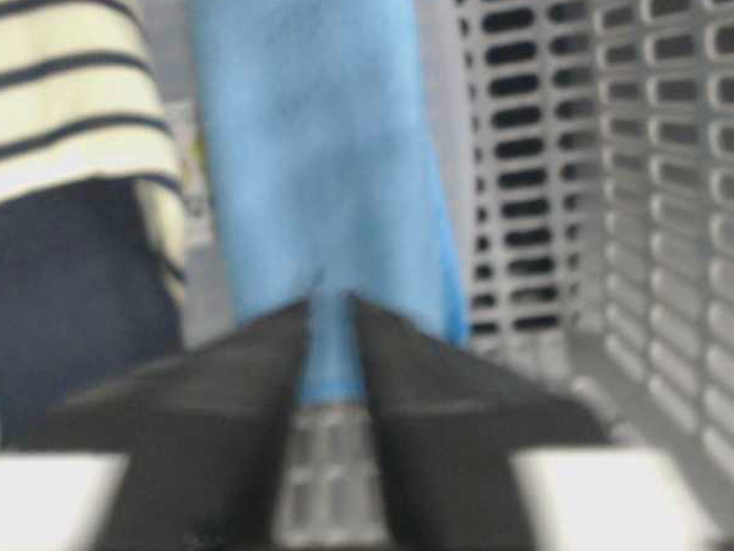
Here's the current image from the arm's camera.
From the lens, point <125, 68> is about 0.217 meters away.
As far as I can tell, point <324, 120> is 0.247 meters from the camera.
Point <3, 23> is at a depth of 0.208 meters.
Point <7, 169> lies at roughly 0.210 meters from the camera.
Seen from the camera, point <100, 303> lies at a depth of 0.239 meters.
The distance from the camera to point <182, 130> is 0.266 meters.
